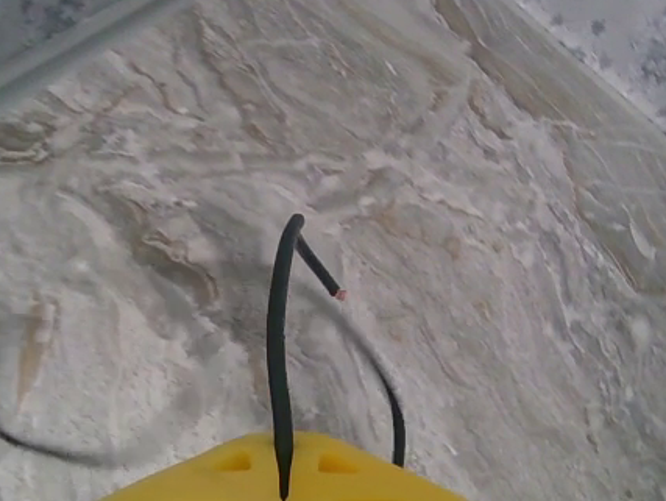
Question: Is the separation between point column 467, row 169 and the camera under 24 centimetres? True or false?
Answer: False

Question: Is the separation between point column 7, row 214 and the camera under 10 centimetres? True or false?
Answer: False

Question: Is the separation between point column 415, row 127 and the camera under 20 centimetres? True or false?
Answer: False

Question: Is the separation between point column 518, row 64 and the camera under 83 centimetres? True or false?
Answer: True

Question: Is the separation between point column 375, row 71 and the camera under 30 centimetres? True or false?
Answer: False

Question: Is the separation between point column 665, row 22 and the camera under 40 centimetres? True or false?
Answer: False

